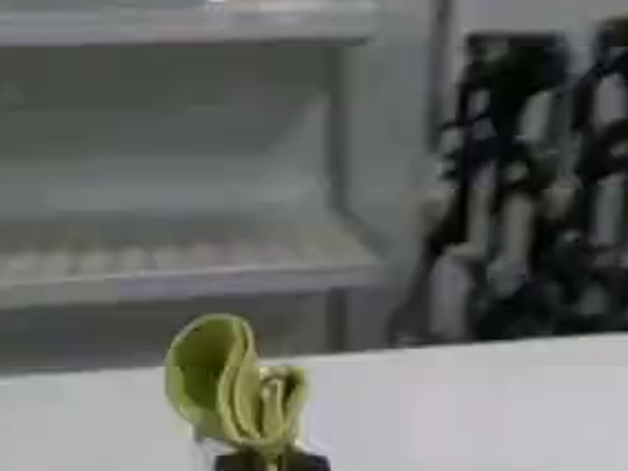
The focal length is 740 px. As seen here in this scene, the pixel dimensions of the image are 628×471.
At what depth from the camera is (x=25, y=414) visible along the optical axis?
0.539 meters

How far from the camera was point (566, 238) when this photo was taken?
1358 millimetres

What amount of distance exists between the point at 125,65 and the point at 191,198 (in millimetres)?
275

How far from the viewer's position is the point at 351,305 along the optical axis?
1.379m

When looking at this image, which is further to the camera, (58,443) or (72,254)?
(72,254)

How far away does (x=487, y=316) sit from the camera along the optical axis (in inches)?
51.44

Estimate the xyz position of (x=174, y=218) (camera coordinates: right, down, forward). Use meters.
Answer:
(-0.260, -0.030, 1.341)

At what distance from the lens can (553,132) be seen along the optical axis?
1170 millimetres

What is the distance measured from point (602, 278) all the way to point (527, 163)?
28.9cm

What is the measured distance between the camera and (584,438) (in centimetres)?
53.9

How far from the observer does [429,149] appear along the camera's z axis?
3.263 ft

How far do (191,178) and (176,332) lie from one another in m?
0.306

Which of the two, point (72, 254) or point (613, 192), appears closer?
point (72, 254)

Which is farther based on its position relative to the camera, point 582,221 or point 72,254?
point 582,221

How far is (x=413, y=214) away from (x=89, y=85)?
0.660 metres

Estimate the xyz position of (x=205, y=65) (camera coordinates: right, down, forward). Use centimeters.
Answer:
(-20.4, -31.2, 136.5)

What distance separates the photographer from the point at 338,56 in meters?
1.399

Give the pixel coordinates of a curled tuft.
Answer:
(236,387)
